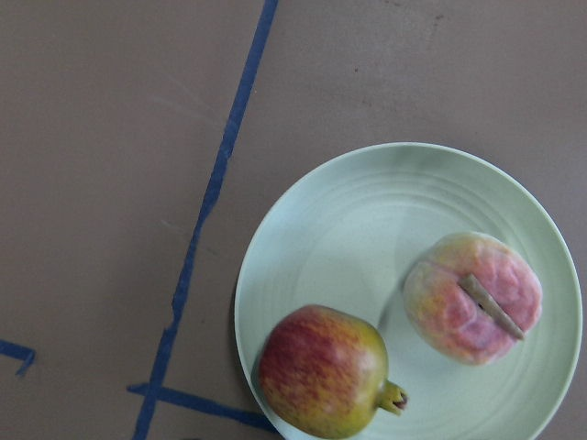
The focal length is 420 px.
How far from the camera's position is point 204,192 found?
1.023ft

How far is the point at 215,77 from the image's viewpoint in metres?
0.318

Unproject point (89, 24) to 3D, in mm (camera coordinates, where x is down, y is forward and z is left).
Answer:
(-148, 322, 156)

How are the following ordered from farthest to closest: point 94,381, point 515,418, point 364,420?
point 94,381, point 515,418, point 364,420

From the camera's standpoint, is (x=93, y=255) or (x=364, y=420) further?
(x=93, y=255)

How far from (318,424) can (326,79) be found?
23.4 centimetres

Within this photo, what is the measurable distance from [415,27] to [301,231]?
0.178 metres

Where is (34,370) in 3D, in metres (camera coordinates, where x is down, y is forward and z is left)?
(0.109, 0.303, 0.187)

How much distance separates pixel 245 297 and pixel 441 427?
16.1 centimetres

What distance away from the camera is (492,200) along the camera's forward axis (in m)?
0.296

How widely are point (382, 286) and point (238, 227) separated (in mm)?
111

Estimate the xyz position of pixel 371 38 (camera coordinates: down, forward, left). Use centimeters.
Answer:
(-13.7, 32.0, -5.8)

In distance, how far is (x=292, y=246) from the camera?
29.6cm

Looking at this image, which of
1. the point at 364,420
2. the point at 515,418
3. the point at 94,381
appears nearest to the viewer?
the point at 364,420

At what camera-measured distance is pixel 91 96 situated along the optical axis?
31.7 centimetres

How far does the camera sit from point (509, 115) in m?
0.316

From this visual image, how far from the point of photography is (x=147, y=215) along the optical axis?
0.311 metres

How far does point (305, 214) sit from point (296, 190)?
21 mm

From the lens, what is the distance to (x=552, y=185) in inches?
12.28

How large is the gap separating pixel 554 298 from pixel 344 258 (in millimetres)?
145

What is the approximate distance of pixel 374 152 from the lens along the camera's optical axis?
286 millimetres

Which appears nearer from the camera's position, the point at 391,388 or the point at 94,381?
the point at 391,388

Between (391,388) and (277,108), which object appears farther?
(277,108)
